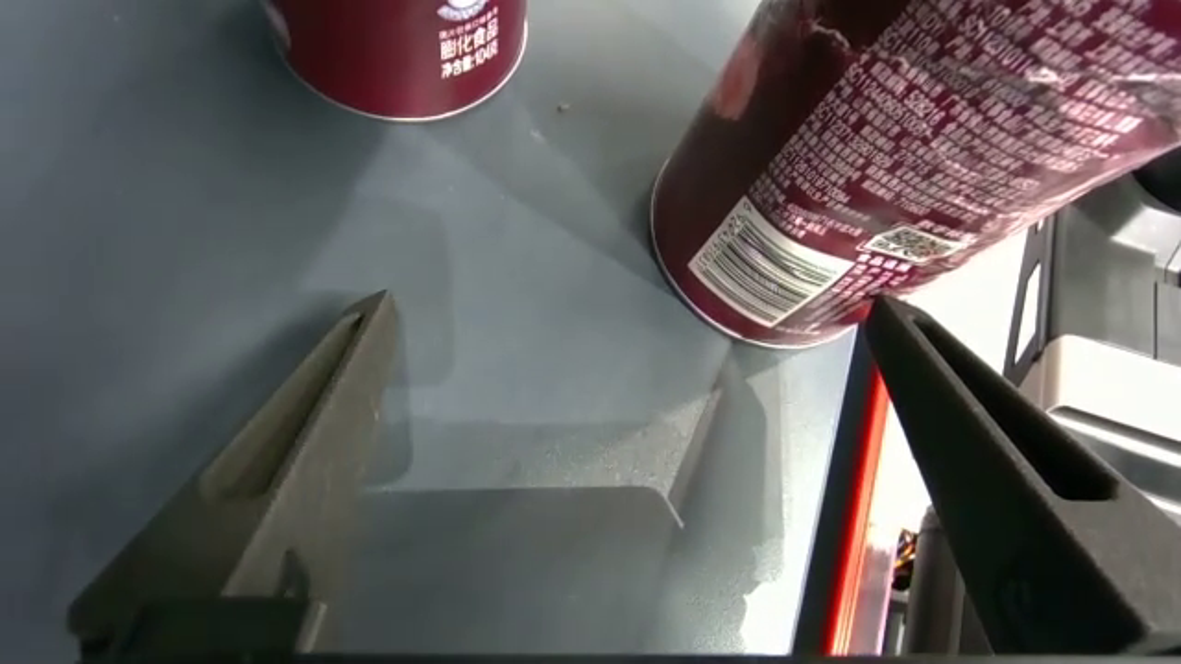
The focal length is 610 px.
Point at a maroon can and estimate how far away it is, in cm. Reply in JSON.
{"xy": [403, 58], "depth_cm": 13.5}
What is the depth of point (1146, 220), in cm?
40.1
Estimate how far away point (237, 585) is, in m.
0.068
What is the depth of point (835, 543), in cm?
14.4
